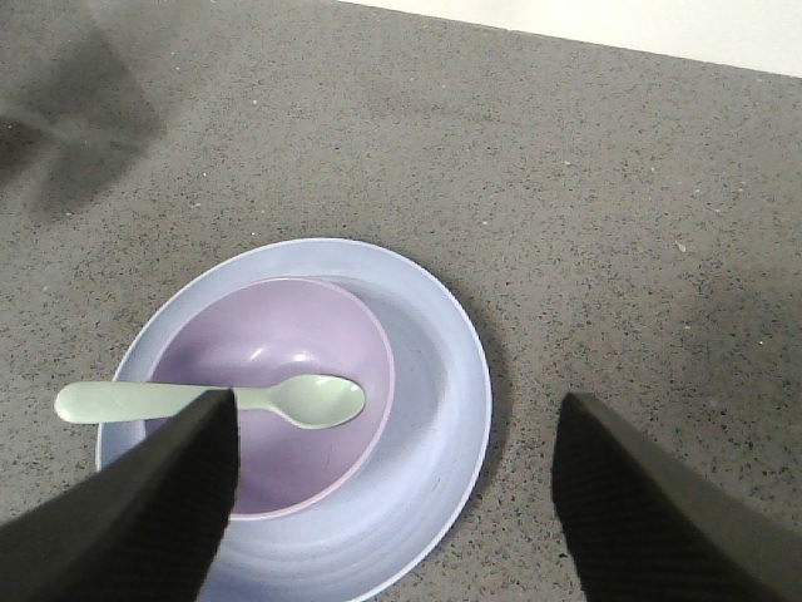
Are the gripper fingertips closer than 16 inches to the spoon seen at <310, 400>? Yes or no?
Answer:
Yes.
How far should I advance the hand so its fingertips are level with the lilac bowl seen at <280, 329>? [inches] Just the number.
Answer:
10
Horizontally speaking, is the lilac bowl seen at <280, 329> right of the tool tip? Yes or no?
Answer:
No.
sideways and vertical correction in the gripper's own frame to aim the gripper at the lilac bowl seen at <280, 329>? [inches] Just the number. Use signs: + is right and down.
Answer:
[-3, 4]
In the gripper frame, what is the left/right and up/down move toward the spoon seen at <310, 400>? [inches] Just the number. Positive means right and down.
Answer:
[-2, 5]
